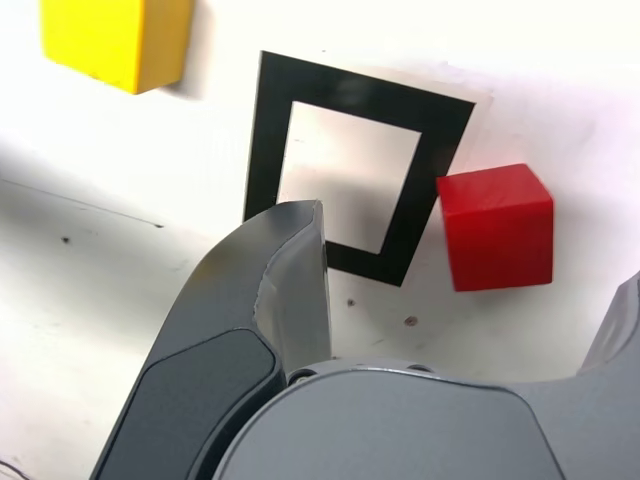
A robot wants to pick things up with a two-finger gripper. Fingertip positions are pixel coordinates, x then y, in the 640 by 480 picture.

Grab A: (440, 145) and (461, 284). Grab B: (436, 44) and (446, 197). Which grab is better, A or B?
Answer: A

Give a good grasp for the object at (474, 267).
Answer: [[418, 225], [561, 205]]

